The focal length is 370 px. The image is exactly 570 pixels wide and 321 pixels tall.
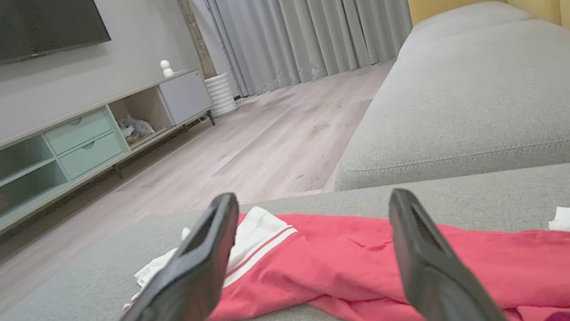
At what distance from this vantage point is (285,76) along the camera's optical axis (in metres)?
3.954

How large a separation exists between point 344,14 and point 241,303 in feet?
11.791

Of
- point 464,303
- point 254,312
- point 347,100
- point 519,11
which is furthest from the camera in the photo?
point 347,100

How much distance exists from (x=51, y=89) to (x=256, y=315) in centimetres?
265.1

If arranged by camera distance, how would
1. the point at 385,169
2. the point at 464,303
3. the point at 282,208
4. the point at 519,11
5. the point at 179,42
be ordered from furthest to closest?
the point at 179,42 > the point at 519,11 > the point at 385,169 > the point at 282,208 > the point at 464,303

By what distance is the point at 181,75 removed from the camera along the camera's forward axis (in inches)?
115.33

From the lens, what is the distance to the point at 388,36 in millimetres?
3453

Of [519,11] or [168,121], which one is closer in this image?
[519,11]

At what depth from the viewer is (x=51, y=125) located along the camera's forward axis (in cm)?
204.6

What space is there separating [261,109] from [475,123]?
2686mm

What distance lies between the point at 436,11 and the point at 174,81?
191.8cm

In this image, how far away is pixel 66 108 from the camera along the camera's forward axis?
2498 mm

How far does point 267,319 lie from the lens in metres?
0.280

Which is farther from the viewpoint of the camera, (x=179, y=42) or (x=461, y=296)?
(x=179, y=42)

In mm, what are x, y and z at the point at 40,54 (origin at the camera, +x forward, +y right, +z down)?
(2327, -1455, -630)

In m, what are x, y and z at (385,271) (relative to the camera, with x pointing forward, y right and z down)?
(0.246, 0.068, 0.075)

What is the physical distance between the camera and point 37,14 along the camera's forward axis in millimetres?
2341

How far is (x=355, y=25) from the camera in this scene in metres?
3.525

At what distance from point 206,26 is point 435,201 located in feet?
12.782

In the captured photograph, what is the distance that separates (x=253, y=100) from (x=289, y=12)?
91.1 centimetres

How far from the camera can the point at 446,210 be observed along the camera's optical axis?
338 millimetres

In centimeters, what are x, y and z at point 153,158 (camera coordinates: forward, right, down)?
(277.3, -94.3, -1.0)

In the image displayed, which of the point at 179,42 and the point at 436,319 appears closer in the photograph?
the point at 436,319
